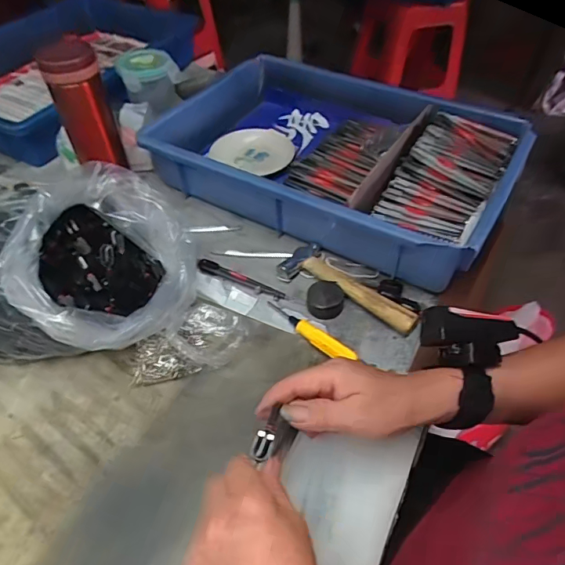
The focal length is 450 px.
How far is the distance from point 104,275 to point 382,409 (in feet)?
1.03

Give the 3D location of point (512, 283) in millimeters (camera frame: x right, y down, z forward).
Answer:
(719, 3, 1416)

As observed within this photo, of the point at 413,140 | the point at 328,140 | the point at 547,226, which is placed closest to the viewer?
the point at 413,140

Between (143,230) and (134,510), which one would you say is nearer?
(134,510)

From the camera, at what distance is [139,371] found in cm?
42.4

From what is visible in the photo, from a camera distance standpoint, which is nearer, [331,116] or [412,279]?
[412,279]

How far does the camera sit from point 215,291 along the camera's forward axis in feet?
1.65

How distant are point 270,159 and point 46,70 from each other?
298 millimetres

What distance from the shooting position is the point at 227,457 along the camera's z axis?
38.1cm

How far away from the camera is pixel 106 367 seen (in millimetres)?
439

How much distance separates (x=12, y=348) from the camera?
16.09 inches

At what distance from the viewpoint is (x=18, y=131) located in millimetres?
619

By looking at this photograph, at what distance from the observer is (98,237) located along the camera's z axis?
476 mm

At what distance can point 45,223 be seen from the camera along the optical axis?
16.04 inches

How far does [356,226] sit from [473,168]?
21.1cm

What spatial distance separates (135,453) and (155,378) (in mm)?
67

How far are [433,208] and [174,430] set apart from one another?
0.39 metres

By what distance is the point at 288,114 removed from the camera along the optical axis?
2.513 ft

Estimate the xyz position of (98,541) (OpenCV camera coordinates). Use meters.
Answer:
(-0.139, 0.195, 0.338)

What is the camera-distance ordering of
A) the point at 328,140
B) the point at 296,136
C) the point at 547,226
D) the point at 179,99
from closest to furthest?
the point at 328,140
the point at 296,136
the point at 179,99
the point at 547,226

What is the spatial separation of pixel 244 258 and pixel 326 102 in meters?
0.34

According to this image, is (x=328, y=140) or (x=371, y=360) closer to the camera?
(x=371, y=360)

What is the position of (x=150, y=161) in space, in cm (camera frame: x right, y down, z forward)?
(-19.2, -17.8, 66.1)
